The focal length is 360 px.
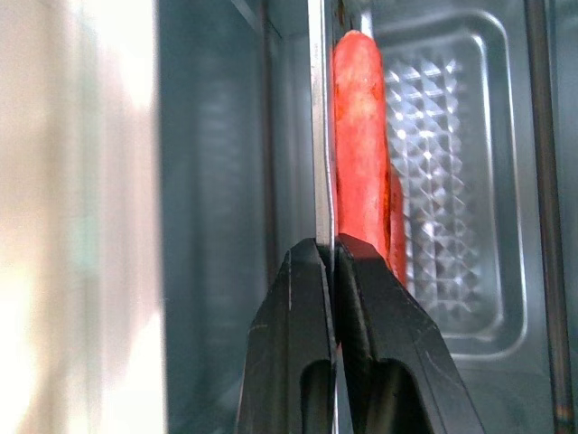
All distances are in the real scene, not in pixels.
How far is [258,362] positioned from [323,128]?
2.35 inches

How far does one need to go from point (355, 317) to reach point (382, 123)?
0.201 feet

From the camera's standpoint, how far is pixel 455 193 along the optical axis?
0.259m

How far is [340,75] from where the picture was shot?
10.4cm

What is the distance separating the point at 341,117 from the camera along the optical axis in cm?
10.3

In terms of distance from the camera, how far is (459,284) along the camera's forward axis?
0.852ft

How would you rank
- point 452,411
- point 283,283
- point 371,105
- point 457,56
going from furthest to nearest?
point 457,56 > point 371,105 > point 283,283 > point 452,411

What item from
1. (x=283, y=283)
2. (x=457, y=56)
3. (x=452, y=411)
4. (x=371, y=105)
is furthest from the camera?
(x=457, y=56)

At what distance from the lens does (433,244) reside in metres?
0.265

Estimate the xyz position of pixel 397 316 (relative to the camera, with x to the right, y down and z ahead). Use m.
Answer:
(0.020, 0.018, 0.064)

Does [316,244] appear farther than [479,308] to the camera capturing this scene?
No

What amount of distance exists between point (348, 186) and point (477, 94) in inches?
8.28

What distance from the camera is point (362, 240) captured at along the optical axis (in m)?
0.087

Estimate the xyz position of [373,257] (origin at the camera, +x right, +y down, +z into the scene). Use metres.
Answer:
(0.019, 0.009, 0.077)

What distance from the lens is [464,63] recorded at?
254 mm

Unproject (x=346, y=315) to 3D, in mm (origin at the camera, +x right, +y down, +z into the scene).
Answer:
(12, 20, 72)

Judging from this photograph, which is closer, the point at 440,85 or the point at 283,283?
the point at 283,283

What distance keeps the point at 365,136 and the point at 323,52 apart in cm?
2.5

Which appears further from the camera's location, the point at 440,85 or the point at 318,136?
the point at 440,85

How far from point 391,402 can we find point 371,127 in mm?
71

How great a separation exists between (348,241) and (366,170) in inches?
0.96

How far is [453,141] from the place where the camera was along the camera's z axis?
259 mm

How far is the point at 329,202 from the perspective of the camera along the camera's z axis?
0.091 meters
